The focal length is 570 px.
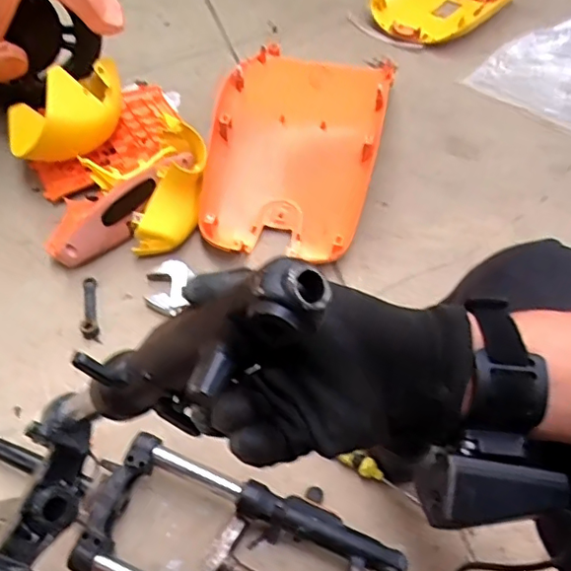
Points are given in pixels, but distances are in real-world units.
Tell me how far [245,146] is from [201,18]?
700mm

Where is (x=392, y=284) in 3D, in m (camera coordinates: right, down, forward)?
(0.191, -0.001, 1.017)

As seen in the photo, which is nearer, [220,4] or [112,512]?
[112,512]

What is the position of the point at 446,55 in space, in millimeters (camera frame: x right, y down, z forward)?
(417, -596, 1509)

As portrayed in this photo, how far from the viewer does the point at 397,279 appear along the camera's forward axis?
1.020 m

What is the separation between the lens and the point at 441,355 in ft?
0.882

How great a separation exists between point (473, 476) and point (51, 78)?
1.035 m

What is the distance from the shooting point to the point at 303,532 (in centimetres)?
67.2

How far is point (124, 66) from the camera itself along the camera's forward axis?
1413 millimetres

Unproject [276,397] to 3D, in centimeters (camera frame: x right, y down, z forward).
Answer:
(-0.5, 6.1, 30.7)

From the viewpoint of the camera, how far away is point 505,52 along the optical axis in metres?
1.456

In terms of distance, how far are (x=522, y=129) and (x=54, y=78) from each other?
3.193ft

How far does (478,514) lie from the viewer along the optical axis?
0.260m

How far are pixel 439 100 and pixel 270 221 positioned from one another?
0.583 m

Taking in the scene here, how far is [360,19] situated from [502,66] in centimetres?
41.8

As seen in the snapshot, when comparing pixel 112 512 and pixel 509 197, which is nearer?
pixel 112 512

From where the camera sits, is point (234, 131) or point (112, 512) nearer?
point (112, 512)

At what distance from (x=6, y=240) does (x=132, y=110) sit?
0.407m

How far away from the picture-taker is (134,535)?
0.705 m

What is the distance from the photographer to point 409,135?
125.3 centimetres

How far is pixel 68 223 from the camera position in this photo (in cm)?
100.7

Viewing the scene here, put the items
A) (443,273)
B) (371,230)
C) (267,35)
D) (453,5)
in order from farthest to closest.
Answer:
(453,5)
(267,35)
(371,230)
(443,273)

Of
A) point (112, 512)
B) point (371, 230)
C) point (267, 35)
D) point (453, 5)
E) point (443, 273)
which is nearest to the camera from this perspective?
point (112, 512)
